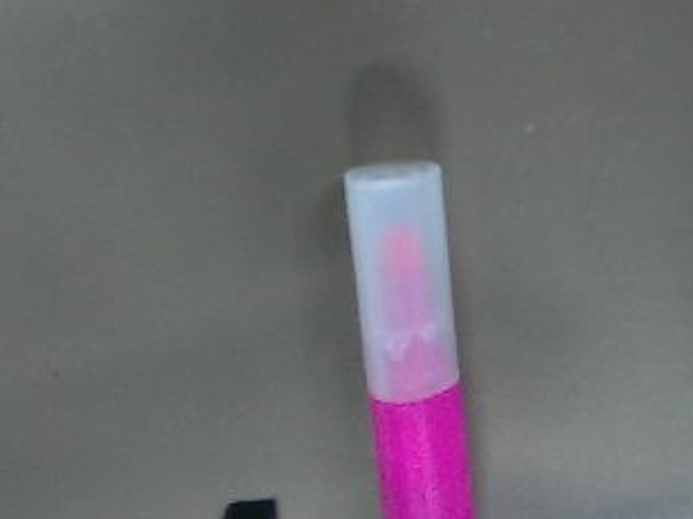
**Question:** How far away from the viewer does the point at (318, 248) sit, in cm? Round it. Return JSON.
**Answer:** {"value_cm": 19}

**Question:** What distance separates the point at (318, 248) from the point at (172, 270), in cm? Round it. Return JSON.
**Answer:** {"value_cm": 3}

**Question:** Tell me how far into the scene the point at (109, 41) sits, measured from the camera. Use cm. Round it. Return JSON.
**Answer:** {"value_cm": 18}

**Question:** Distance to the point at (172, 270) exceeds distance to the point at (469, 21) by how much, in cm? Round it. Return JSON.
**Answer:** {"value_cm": 3}

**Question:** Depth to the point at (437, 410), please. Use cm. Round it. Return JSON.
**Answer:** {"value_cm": 18}

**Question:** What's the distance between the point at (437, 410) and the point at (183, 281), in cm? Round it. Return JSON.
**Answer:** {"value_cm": 5}

